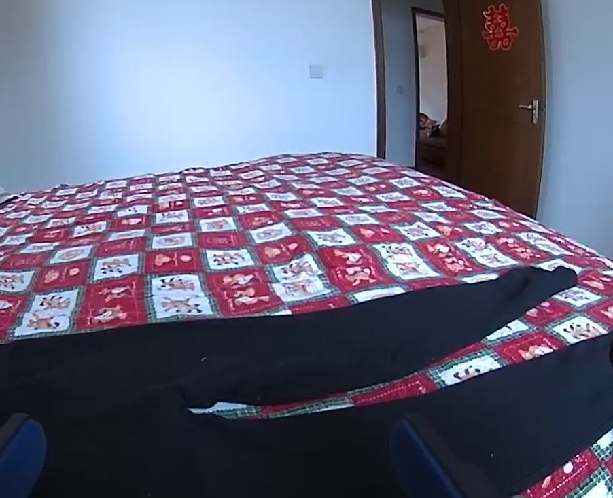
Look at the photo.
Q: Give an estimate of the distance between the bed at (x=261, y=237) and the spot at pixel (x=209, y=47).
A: ~1885 millimeters
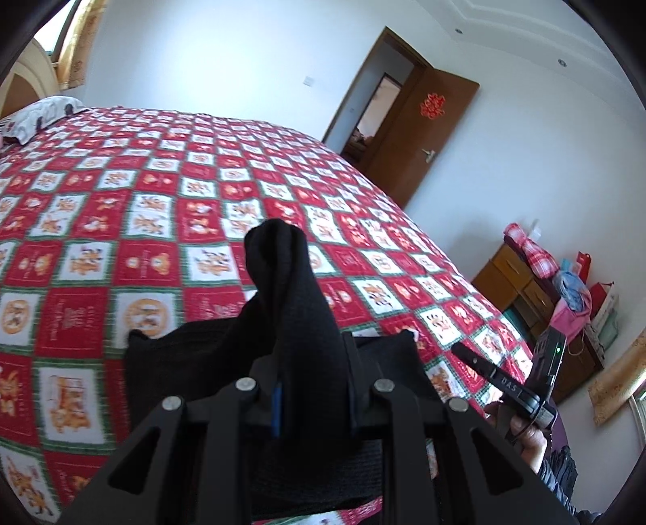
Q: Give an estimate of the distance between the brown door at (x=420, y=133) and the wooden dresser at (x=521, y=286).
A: ~1942 millimeters
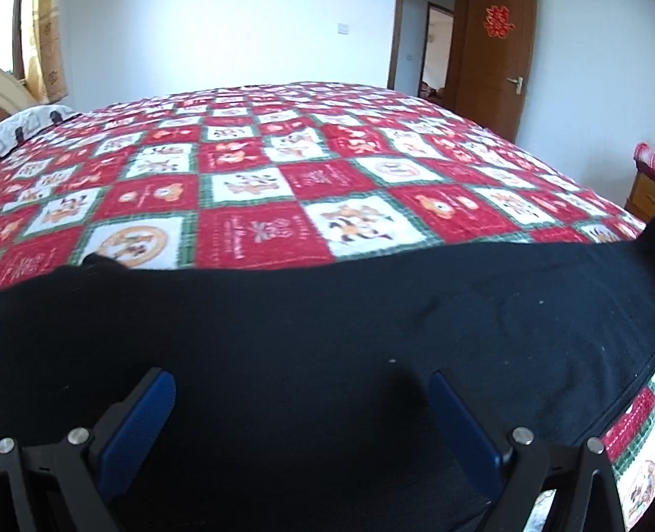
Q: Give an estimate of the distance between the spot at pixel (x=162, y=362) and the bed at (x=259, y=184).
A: ~208 millimeters
